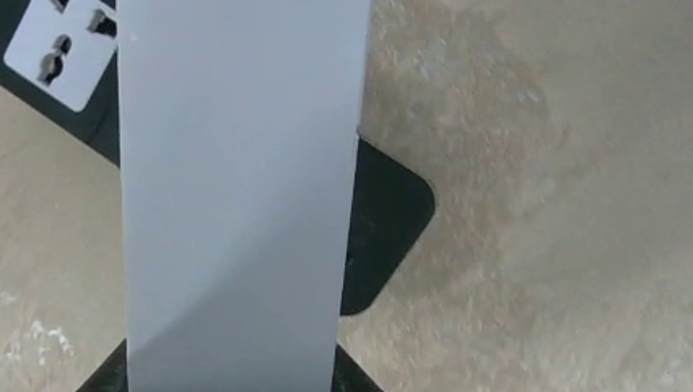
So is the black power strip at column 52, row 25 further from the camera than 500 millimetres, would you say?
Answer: No.
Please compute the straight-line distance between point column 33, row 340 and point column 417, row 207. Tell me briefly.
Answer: Around 164 millimetres.
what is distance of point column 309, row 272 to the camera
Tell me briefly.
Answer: 96 millimetres from the camera.
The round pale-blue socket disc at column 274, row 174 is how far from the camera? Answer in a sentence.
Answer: No round pale-blue socket disc in view, so I can't say.
